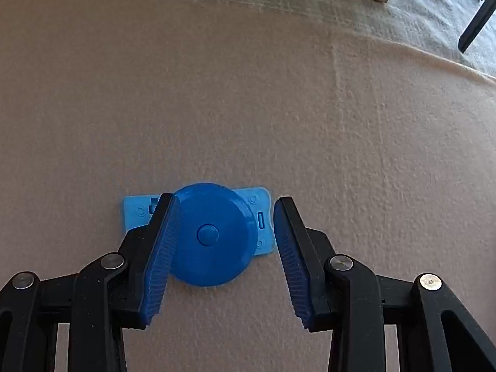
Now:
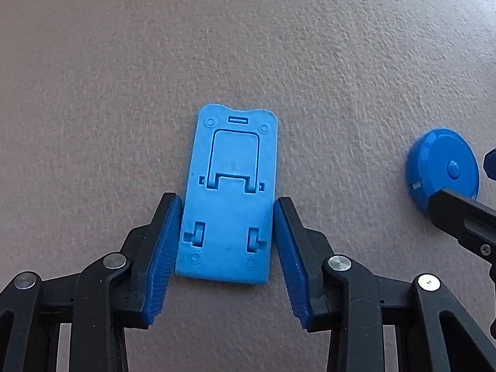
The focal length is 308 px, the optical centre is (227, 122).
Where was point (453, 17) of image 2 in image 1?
[465, 206]
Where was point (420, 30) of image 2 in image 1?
[427, 239]
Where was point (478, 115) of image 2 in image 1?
hidden
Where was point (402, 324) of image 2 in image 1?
on the gripper
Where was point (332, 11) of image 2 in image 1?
[348, 236]
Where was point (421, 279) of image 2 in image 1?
on the gripper
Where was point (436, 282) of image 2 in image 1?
on the gripper
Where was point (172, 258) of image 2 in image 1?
on the gripper
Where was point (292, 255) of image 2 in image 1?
on the gripper
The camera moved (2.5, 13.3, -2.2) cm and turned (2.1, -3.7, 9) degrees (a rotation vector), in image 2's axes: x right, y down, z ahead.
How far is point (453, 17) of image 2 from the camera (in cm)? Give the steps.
Match in image 1: (465, 206)
Lens distortion: too large to triangulate
Estimated depth ≈ 19.8 cm
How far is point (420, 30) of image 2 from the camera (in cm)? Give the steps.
Match in image 1: (427, 239)
Lens distortion: too large to triangulate
Estimated depth ≈ 18.4 cm
